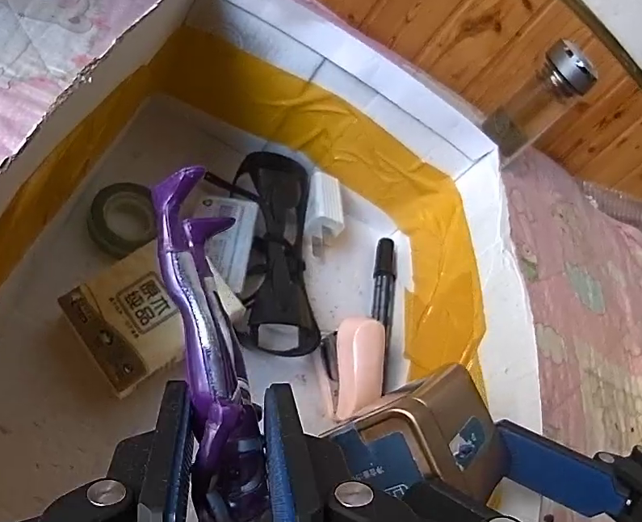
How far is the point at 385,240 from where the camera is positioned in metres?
0.38

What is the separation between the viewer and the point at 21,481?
0.17 metres

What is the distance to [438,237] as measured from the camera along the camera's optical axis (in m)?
0.34

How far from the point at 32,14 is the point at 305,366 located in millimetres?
339

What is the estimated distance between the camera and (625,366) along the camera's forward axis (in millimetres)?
575

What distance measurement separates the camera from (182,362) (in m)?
0.25

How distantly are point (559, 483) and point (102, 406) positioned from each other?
0.20m

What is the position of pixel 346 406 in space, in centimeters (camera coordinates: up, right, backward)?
(-8.1, 1.6, -27.2)

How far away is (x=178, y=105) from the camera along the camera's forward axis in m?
0.33

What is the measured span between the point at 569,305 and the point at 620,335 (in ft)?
0.50

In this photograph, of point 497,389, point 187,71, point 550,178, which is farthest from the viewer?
point 550,178

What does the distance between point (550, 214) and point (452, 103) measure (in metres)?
0.20

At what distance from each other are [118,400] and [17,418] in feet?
0.17

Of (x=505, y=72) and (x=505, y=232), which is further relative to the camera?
(x=505, y=72)

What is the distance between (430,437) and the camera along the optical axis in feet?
0.42

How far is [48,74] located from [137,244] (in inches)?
6.03

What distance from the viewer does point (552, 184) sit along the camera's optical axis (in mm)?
713

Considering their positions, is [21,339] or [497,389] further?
[497,389]

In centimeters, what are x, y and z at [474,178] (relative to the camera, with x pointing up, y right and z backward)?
(5.5, 10.7, -32.9)

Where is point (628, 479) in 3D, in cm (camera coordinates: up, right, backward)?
(-7.3, 11.1, -13.8)

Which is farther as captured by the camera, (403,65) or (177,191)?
(403,65)

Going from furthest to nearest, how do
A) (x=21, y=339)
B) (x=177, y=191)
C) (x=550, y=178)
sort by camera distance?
(x=550, y=178), (x=21, y=339), (x=177, y=191)

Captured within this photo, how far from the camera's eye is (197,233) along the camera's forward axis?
0.437ft
